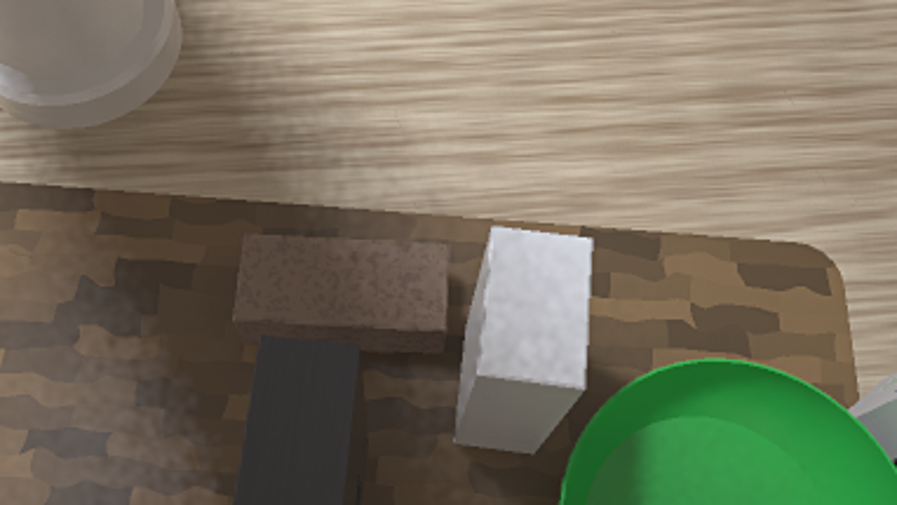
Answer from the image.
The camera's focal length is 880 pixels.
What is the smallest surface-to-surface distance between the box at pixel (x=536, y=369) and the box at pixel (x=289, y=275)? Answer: ~0.8 centimetres
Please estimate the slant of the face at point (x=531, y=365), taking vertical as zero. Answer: ~89 deg
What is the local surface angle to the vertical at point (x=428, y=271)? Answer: ~90 deg
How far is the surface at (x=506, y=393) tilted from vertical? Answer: ~0 deg
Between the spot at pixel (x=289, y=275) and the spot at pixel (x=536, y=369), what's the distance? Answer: ~11.2 centimetres
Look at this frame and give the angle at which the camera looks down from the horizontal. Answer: ~66 deg
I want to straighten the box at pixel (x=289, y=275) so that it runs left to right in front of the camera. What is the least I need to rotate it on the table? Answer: ~2 deg
